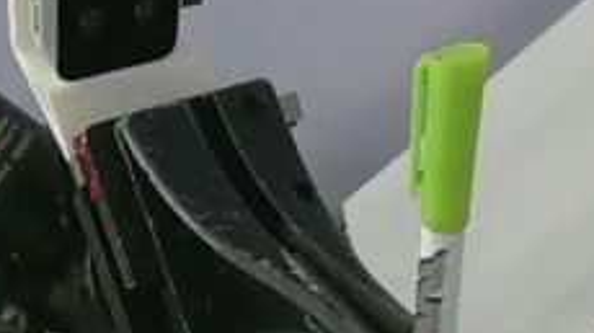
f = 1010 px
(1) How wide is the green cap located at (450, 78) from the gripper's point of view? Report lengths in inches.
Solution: About 0.5 inches
